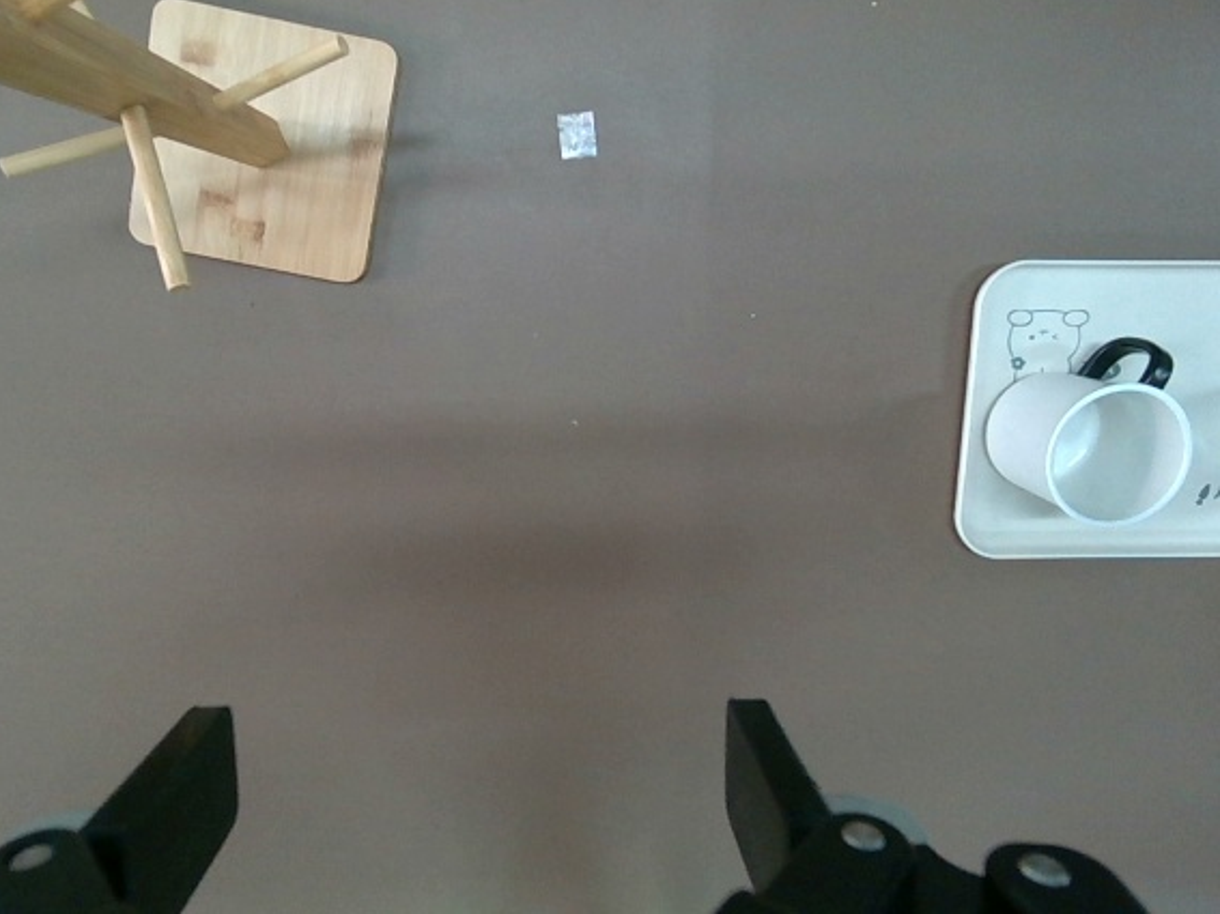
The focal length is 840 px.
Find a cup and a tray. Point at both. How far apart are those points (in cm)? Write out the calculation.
Cup: pixel (1094, 446), depth ≈ 61.2 cm
Tray: pixel (1044, 312), depth ≈ 59.2 cm
Offset in the image plane ≈ 10.8 cm
Depth offset = 61.2 − 59.2 = 2.0 cm
Straight-line distance = √(offset in the image plane² + depth offset²) = √(10.8² + 2.0²) = 11.0 cm
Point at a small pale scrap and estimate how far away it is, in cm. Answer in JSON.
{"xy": [577, 127], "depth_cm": 56.1}
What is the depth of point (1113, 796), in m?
0.661
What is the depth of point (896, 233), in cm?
57.9
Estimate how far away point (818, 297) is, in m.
0.586
